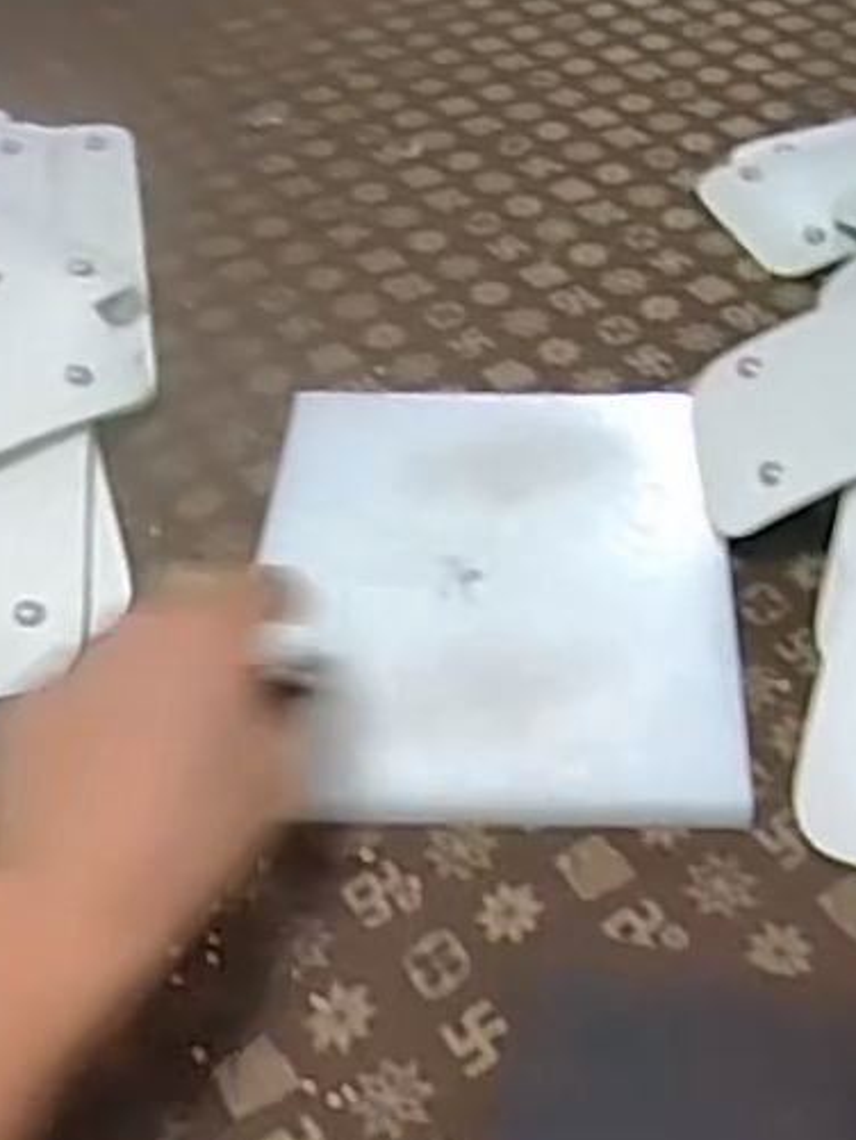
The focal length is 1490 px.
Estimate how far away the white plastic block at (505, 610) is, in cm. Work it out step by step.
Endpoints: (261, 562), (731, 562)
Actual size ≈ 19.7 cm
Size in the image = 731 − 261 = 470 px
Depth = focal length × actual size / size in the image = 1490 × 19.7 / 470 = 62.5 cm
